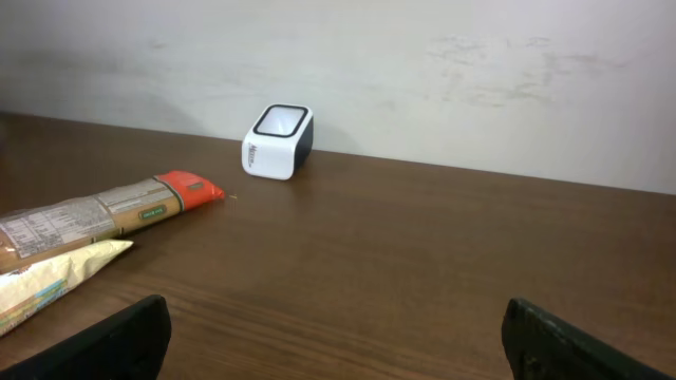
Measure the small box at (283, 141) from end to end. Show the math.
True span ≈ 11.2 cm
Edges: (246, 135), (311, 146)
Apparent span = √((311 - 246)² + (146 - 135)²) = 66 px
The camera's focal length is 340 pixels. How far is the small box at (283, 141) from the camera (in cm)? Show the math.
Depth = focal length · true span / apparent span = 340 · 11.2 / 66 = 57.7 cm
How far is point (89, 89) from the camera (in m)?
0.74
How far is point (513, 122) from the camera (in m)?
0.54
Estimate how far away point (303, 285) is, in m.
0.34
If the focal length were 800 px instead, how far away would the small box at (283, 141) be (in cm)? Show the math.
Depth = focal length · true span / apparent span = 800 · 11.2 / 66 = 135.8 cm
